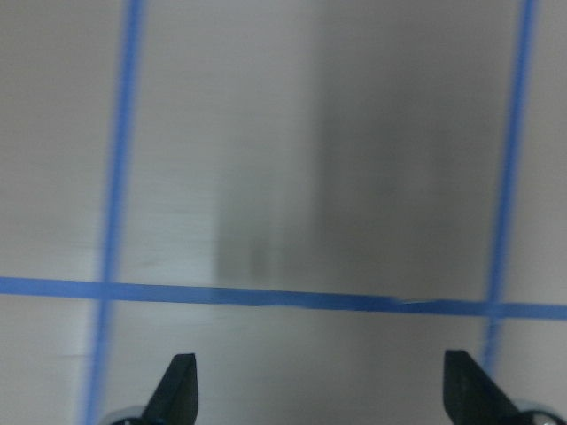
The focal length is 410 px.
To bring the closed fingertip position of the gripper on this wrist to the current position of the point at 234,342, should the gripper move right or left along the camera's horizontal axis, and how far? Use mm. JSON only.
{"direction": "left", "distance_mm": 44}

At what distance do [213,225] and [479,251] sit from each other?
0.555 feet

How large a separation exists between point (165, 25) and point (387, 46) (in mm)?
132

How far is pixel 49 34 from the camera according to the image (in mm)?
229

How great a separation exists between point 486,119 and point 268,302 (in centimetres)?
17.8

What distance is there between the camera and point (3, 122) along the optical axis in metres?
0.23

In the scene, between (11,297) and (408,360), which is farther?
(408,360)

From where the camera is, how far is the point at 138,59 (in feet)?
0.77

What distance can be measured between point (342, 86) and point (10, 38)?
0.19m

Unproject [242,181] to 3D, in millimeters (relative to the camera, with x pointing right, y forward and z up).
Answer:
(-27, 245, 18)

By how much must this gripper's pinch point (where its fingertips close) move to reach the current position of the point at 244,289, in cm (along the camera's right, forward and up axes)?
(-3.8, 8.7, 1.1)

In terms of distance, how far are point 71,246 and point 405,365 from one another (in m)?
0.22

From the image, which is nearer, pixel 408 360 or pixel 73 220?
pixel 73 220

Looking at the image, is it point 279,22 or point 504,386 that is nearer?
point 279,22

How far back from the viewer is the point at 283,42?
0.24 m

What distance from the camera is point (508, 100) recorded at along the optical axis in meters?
0.26

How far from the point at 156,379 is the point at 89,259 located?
0.08 metres

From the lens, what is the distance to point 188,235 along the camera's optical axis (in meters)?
0.24

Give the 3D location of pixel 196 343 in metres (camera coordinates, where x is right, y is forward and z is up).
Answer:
(-0.055, 0.246, -0.079)

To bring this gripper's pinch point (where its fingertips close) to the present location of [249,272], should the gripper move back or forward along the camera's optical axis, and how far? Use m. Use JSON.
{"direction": "forward", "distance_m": 0.087}

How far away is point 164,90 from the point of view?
0.24m

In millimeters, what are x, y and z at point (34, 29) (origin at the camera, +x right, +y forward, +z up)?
(-142, 228, 102)

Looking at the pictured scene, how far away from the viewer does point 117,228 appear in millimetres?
238

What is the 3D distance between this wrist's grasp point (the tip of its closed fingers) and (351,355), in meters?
0.10

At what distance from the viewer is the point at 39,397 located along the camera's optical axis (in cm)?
23.8
